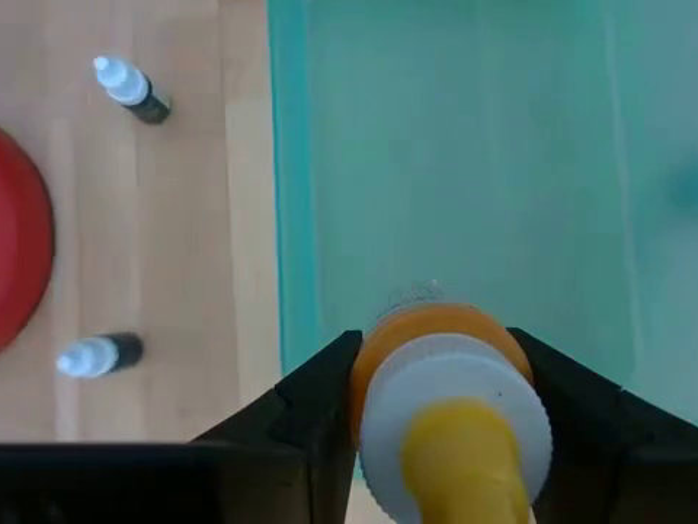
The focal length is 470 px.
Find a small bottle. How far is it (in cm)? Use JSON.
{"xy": [121, 79], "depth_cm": 21.2}
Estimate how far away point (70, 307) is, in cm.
24.0
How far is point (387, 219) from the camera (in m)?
0.252
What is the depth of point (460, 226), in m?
0.253
